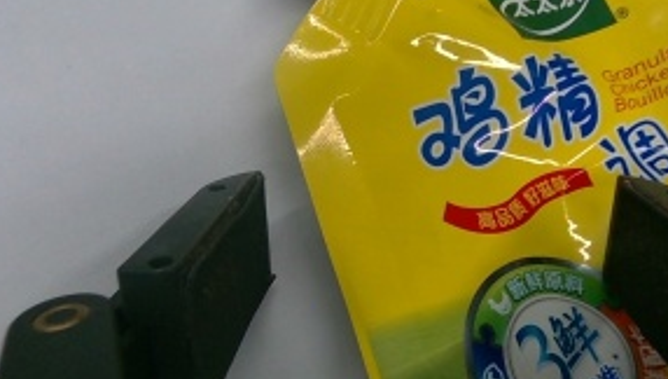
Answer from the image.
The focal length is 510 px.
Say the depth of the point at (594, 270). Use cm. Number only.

11.1

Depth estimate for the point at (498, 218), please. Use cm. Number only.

12.3

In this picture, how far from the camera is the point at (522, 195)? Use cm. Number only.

12.6

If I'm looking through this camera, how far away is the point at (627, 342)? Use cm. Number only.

9.8

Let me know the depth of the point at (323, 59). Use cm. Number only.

13.6

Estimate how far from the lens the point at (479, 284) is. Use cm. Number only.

11.3

